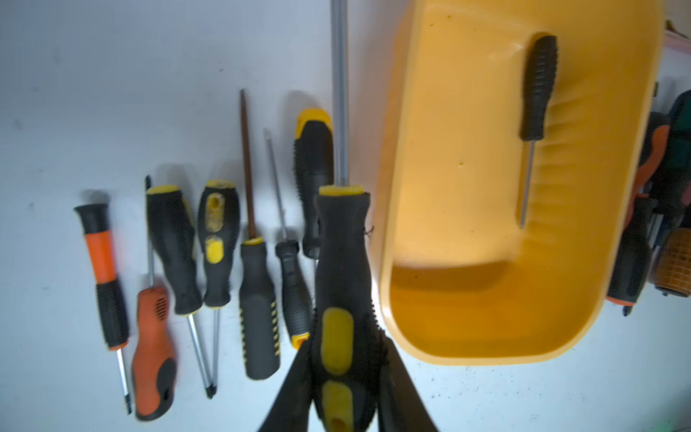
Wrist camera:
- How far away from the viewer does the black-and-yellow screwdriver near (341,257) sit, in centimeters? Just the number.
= 8
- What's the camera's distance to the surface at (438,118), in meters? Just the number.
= 0.19
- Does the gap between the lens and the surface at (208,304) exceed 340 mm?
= No
